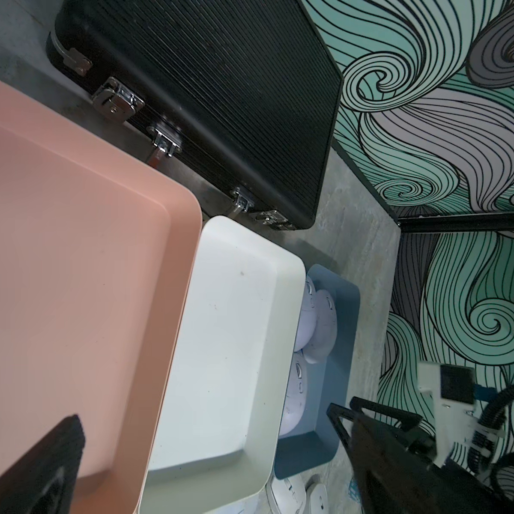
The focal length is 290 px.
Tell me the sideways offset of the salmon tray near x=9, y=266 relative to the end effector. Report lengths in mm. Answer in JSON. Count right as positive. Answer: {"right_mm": -146}
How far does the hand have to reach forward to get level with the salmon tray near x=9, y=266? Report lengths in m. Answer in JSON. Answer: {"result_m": 0.119}
